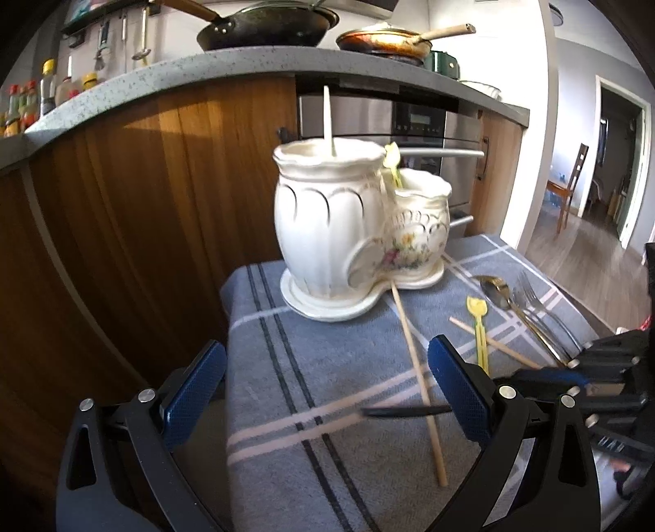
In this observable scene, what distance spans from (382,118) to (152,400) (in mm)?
522

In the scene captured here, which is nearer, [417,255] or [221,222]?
[417,255]

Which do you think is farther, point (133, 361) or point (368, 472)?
point (133, 361)

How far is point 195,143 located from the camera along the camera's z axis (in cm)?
29.2

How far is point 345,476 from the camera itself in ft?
0.405

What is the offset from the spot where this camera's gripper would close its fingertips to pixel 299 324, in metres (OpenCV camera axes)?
(-0.027, 0.017, 0.105)

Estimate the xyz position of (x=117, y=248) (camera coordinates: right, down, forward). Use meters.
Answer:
(-0.332, -0.034, 0.296)

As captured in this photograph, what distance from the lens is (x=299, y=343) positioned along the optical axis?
21.7 cm

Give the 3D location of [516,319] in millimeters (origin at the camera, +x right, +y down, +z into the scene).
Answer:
(214, 56, 225)

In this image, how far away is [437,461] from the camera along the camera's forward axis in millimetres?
124

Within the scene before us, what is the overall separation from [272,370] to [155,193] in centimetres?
30.3

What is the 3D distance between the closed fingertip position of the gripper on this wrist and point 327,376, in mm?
78

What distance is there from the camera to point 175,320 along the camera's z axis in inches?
16.36

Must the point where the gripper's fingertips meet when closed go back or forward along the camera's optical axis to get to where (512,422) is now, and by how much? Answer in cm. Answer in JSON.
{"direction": "back", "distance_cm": 8.2}

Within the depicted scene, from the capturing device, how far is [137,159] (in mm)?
255

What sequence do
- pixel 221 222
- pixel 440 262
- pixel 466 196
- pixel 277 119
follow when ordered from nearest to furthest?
pixel 440 262 → pixel 277 119 → pixel 221 222 → pixel 466 196

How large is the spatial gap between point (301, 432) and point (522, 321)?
256 mm

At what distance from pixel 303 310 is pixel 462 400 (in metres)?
0.163

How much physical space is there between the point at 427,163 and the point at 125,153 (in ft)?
2.014

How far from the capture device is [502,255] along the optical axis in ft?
1.070

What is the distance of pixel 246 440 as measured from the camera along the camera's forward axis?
0.467 feet

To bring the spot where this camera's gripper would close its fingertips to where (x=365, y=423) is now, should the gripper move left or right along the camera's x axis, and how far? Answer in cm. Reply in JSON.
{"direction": "right", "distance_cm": 2.7}

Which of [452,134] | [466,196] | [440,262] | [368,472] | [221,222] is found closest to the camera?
[368,472]

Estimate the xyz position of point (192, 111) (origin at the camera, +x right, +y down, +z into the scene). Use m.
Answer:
(-0.189, -0.222, 0.263)

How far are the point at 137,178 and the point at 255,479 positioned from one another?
1.255 feet

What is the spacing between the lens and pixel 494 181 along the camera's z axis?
2.462ft

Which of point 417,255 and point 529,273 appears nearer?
point 417,255
